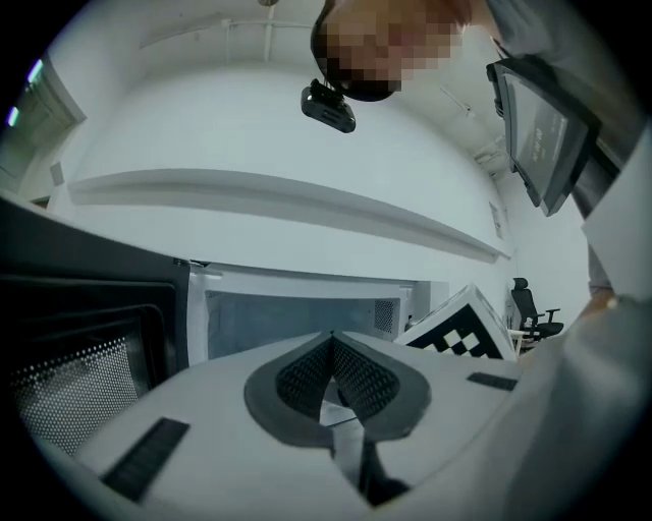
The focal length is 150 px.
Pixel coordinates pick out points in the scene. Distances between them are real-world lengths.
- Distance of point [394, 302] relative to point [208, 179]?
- I'd say 0.923 m.
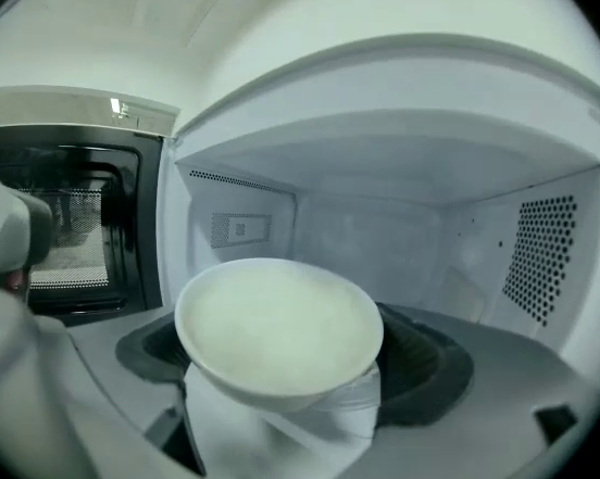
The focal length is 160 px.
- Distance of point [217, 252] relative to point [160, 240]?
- I'd say 0.092 m.
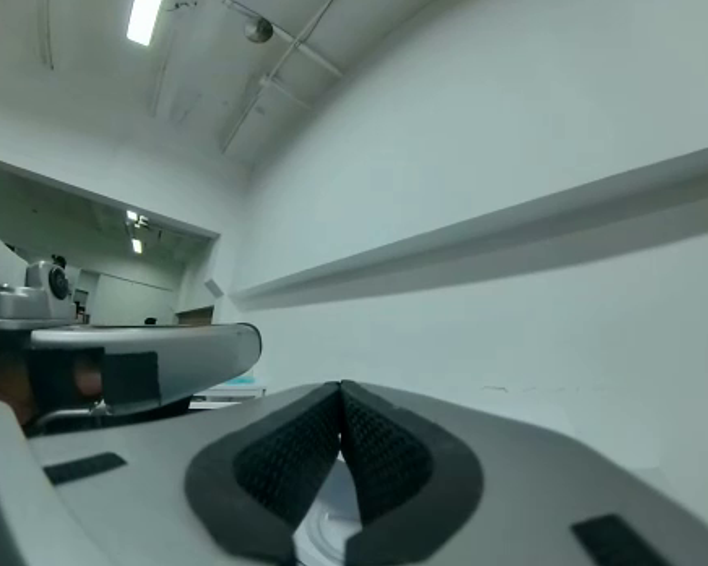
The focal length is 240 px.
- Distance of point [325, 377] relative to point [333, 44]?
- I'd say 2.022 m.
